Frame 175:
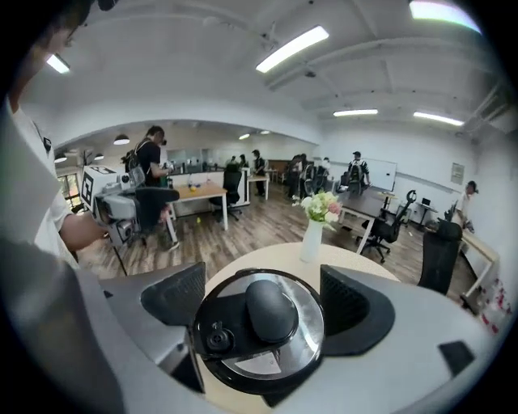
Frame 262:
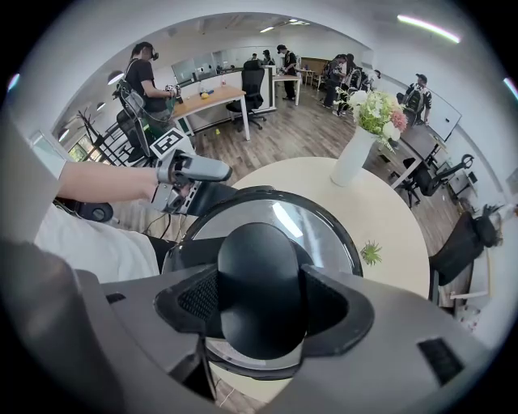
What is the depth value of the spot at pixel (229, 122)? roughly 2.29 m
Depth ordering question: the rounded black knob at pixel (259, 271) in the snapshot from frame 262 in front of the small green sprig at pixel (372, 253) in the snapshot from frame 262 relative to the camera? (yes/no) yes
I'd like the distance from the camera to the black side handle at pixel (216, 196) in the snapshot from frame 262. roughly 0.25 m
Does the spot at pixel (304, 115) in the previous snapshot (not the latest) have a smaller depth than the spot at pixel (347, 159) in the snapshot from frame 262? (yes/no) no
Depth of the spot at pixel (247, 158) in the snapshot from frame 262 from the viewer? roughly 1.67 m
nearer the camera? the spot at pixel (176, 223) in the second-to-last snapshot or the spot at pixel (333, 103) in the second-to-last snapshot the spot at pixel (176, 223) in the second-to-last snapshot
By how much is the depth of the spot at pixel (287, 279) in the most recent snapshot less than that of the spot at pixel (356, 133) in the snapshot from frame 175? 3.25 m
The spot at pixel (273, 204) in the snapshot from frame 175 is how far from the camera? roughly 3.59 m
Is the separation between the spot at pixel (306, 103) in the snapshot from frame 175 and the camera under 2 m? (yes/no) no
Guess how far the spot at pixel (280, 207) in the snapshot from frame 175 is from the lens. roughly 3.41 m
